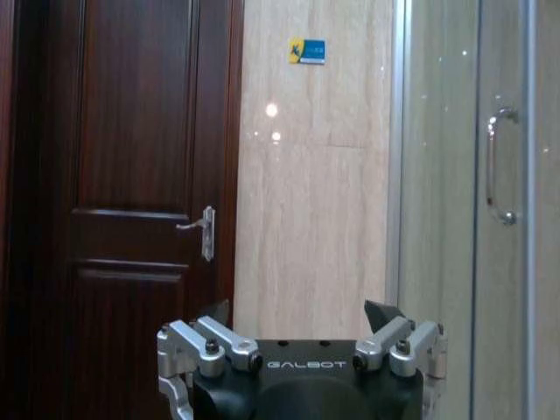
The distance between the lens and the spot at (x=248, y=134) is 37.7 in.
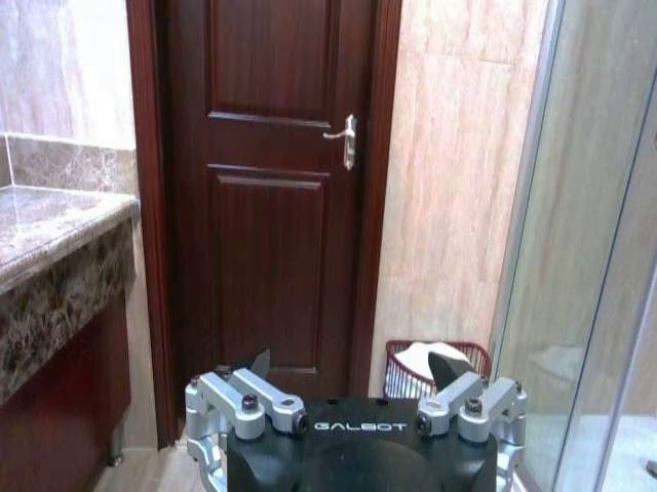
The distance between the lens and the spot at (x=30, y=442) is 29.7 in.
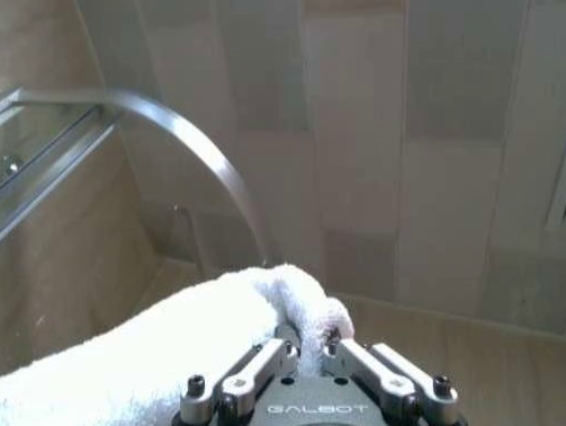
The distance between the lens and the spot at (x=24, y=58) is 41.1 in.
